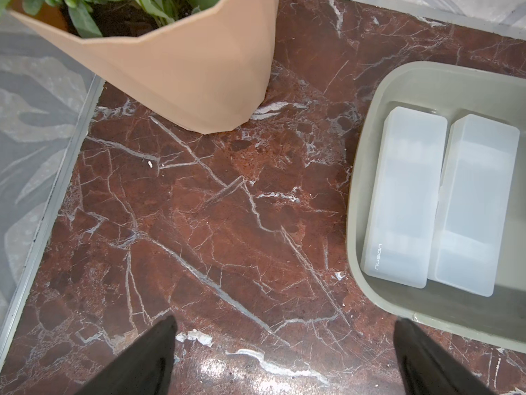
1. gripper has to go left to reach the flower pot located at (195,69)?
yes
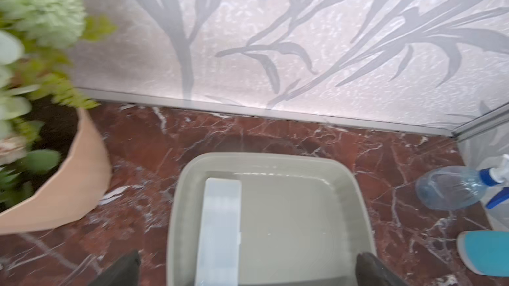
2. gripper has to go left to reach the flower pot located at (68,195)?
yes
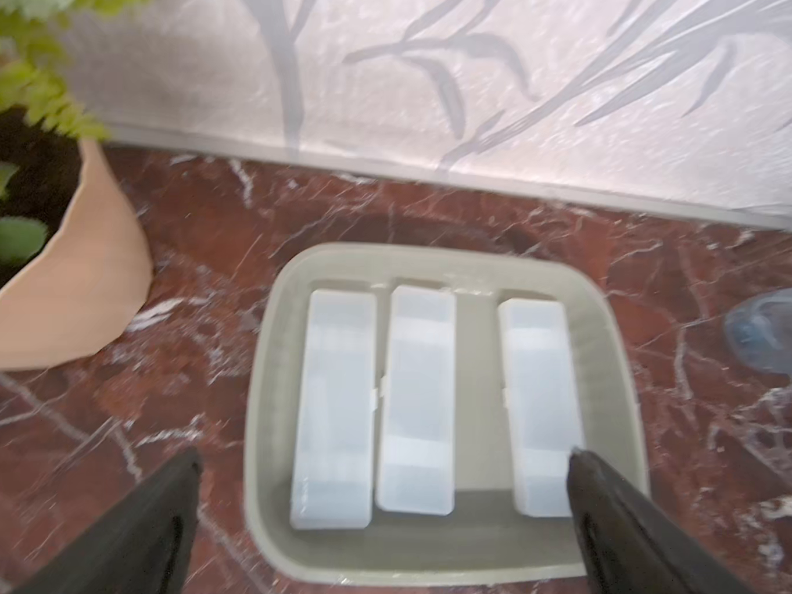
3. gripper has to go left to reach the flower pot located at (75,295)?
yes
